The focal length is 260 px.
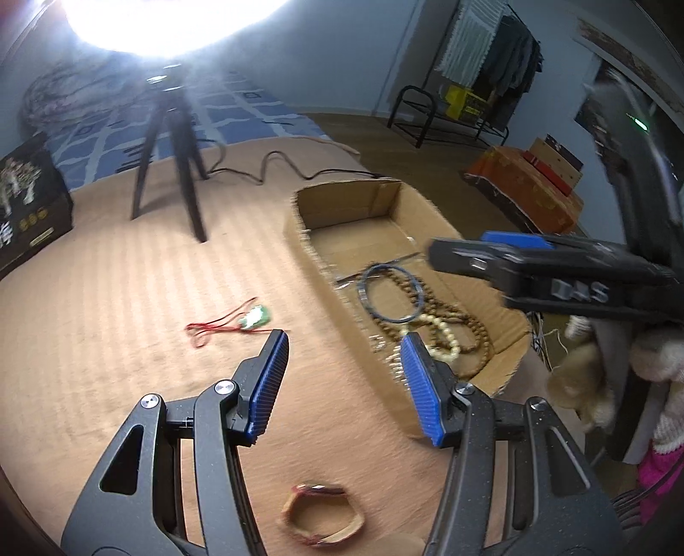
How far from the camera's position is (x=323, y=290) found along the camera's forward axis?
230 mm

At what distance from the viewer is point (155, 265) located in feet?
0.77

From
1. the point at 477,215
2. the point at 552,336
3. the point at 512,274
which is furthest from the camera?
the point at 477,215

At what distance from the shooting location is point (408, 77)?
1.64m

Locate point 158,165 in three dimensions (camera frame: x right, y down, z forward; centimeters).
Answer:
(-30.7, -17.4, 33.6)

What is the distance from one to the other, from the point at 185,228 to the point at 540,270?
1.093ft

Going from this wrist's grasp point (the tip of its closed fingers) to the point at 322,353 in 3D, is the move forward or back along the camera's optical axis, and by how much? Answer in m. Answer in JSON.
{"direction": "forward", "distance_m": 0.096}

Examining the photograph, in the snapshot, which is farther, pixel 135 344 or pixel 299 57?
pixel 299 57

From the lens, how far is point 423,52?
147.6 cm

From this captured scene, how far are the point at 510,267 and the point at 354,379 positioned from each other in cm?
17.5

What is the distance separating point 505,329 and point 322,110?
181.7 centimetres

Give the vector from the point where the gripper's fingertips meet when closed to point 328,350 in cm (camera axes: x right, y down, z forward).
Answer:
(-1.2, 3.7, 9.8)

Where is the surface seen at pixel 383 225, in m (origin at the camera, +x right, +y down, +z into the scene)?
(0.055, -0.060, 0.351)

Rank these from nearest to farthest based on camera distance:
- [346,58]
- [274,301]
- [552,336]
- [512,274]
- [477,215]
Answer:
[512,274] → [274,301] → [552,336] → [477,215] → [346,58]

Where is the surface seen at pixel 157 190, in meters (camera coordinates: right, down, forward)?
(-0.270, -0.115, 0.303)

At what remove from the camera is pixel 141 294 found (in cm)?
20.8

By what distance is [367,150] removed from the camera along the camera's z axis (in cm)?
132.9

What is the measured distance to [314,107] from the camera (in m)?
1.55

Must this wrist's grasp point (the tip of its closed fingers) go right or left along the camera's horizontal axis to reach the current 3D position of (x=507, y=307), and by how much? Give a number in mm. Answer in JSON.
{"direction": "right", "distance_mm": 61}

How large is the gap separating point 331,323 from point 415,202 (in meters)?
0.19

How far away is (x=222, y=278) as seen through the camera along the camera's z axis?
248 mm

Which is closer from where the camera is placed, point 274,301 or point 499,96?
point 274,301

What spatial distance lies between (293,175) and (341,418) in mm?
349

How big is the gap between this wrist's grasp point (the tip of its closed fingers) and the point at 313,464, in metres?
0.12

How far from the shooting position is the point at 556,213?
1.05 meters

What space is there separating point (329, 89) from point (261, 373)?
6.194 ft

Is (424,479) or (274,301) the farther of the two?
(274,301)
